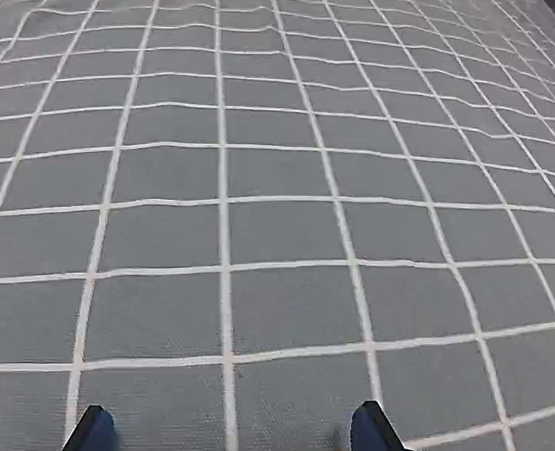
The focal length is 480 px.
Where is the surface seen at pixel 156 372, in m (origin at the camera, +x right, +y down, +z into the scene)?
(-0.038, 0.046, 0.141)

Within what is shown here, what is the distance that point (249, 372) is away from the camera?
147 mm

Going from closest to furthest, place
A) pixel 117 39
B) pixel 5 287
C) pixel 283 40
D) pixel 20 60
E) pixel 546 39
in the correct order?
pixel 5 287 < pixel 20 60 < pixel 117 39 < pixel 283 40 < pixel 546 39

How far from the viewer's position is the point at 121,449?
0.122 m

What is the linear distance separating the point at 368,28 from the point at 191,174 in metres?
0.249

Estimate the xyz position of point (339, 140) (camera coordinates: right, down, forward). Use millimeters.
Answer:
(33, -46, 249)

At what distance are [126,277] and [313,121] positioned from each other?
141 millimetres

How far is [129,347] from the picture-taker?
0.146m

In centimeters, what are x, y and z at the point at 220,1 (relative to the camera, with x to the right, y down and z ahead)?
(-4.3, -18.8, 36.4)

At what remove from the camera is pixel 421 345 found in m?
0.165

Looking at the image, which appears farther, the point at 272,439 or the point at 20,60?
the point at 20,60

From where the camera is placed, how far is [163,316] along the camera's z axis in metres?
0.156

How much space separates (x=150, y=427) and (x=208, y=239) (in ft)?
0.259

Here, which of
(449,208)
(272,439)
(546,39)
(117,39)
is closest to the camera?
(272,439)

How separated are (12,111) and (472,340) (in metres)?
0.253

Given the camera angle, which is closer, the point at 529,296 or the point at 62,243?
the point at 62,243

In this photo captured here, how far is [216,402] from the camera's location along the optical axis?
0.138m

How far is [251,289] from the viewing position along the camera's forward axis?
0.560ft

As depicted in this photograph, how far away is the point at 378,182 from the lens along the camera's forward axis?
9.00 inches

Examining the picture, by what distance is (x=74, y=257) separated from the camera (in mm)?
168

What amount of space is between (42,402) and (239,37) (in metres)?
0.276

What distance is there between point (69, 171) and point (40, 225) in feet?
0.116

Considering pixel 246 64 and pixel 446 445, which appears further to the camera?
pixel 246 64
